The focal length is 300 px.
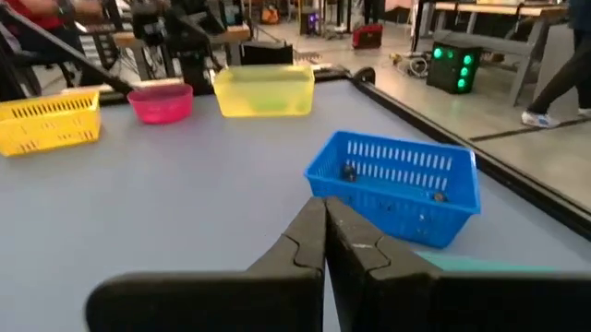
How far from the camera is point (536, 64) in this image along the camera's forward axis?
3040mm

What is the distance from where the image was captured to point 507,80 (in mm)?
3518

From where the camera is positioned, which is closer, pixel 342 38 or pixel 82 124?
pixel 82 124

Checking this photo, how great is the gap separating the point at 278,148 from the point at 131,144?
0.243 metres

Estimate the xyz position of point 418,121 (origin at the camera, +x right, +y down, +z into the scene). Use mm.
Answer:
(207, -74, 499)

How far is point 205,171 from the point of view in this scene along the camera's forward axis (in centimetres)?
40.2

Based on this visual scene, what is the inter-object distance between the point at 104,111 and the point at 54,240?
0.422 meters

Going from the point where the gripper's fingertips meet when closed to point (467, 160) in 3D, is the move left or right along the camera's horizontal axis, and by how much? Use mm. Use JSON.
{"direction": "right", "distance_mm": 164}

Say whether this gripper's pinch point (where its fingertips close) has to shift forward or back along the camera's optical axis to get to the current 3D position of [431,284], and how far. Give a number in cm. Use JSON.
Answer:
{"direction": "back", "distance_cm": 7.2}

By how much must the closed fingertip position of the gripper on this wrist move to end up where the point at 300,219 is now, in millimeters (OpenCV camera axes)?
(-9, -3, -24)

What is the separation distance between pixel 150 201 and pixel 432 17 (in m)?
4.509

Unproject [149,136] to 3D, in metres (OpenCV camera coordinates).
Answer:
(-0.247, -0.049, 0.508)

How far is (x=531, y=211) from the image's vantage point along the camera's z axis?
30.9cm

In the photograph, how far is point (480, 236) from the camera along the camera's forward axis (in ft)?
0.920

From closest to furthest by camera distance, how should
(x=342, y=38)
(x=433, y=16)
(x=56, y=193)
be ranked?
(x=56, y=193), (x=433, y=16), (x=342, y=38)

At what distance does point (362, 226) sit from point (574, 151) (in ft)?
9.073

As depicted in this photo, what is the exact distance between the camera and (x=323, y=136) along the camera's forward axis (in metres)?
0.481

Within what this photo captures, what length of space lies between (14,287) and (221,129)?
0.335 m

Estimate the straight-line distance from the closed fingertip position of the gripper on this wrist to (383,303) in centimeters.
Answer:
5.6

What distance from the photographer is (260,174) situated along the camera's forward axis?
38.8 cm

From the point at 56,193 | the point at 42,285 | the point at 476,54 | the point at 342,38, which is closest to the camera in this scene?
the point at 42,285

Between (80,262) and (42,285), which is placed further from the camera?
(80,262)

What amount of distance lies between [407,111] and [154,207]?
1.419ft

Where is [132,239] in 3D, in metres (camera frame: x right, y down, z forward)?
(-0.159, 0.072, 0.293)

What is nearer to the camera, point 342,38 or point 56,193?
point 56,193

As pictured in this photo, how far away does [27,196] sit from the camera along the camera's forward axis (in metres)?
0.363

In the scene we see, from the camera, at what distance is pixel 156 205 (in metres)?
0.339
